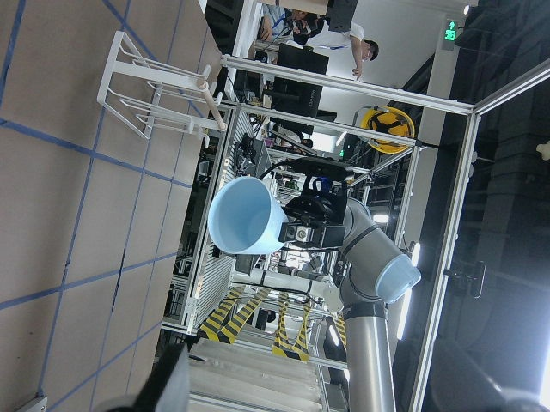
Pixel [108, 57] is it farther from camera than pixel [450, 375]?
(A) No
(B) Yes
=> B
please estimate depth for pixel [181, 171]
(A) 60.1 centimetres
(B) 122.2 centimetres
(C) 14.5 centimetres
(D) 29.5 centimetres
=> B
How far do you reckon pixel [245, 193] is from pixel [462, 364]?
(A) 119.4 centimetres
(B) 37.6 centimetres
(C) 21.1 centimetres
(D) 67.0 centimetres
=> B
Which is the more distant of pixel [225, 148] and pixel [245, 193]?
(A) pixel [225, 148]
(B) pixel [245, 193]
=> A
